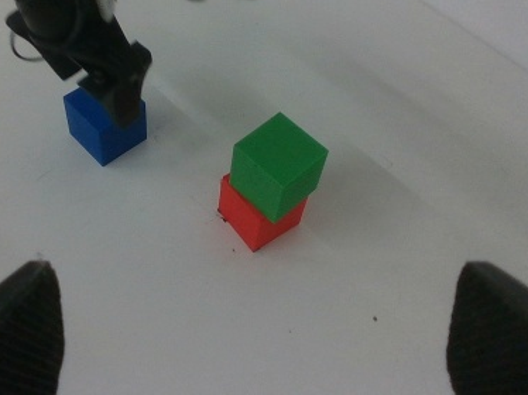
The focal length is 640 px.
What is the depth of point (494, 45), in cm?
70.0
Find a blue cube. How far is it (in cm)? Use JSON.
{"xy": [106, 140], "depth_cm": 54.1}
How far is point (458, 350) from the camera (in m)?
0.116
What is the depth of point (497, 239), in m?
0.560
